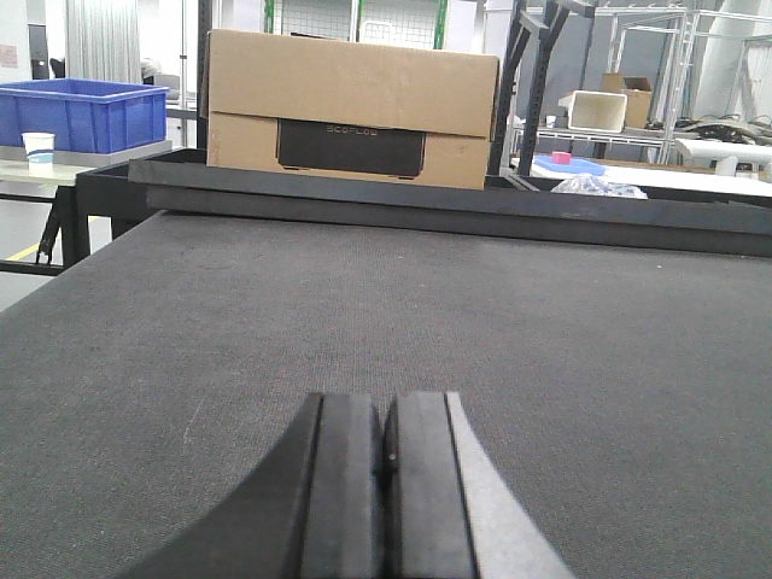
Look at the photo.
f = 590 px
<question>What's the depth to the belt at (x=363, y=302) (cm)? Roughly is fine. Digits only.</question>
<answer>66</answer>
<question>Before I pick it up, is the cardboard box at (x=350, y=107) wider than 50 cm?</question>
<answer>no</answer>
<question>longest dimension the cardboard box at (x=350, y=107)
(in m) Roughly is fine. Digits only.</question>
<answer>0.46</answer>
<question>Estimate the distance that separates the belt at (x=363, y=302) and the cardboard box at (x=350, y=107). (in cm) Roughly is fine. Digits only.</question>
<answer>41</answer>
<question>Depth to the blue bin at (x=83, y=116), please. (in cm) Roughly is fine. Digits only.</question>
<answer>148</answer>
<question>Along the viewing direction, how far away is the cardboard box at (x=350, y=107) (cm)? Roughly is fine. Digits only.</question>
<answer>95</answer>
